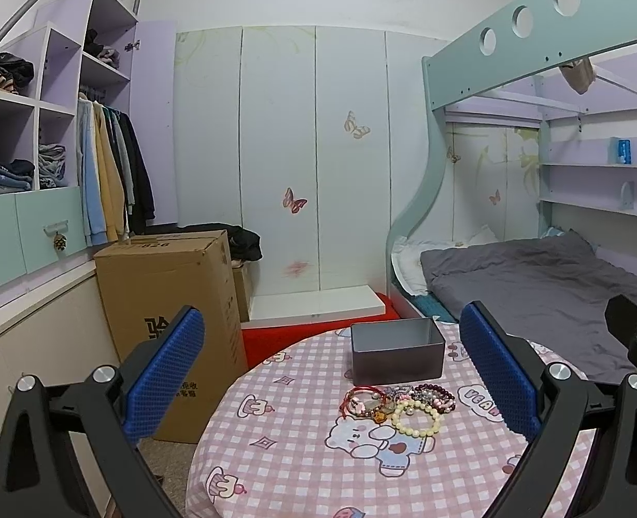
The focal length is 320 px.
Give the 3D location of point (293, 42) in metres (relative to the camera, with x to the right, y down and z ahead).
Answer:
(-0.148, -1.130, 1.409)

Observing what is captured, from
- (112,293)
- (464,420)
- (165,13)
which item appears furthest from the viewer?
(165,13)

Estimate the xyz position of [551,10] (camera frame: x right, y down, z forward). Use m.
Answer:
(0.705, -0.716, 0.542)

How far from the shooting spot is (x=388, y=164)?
162.7 cm

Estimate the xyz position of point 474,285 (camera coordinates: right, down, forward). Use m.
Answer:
(0.666, 0.132, 1.266)

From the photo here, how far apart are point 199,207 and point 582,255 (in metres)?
2.112

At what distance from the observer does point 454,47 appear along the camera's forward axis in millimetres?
1148

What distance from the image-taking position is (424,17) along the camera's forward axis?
1.442 meters

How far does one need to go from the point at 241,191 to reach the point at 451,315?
3.792 feet

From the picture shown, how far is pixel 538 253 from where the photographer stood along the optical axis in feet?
4.588

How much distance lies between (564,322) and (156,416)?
3.914 feet

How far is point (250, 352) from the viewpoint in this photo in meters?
1.396

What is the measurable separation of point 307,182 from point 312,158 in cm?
12.6

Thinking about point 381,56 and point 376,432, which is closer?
point 376,432

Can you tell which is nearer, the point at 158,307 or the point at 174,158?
the point at 158,307

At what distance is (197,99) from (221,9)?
56.1 cm

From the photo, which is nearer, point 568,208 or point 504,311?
point 504,311

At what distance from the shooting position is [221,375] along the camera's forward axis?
1.041 metres

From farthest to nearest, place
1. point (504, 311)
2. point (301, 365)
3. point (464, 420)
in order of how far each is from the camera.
point (504, 311) > point (301, 365) > point (464, 420)

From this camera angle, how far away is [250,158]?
5.077ft

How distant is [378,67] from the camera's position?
148.7 centimetres

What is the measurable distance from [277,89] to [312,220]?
70.6 cm

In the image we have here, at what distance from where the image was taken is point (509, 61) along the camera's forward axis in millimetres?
833
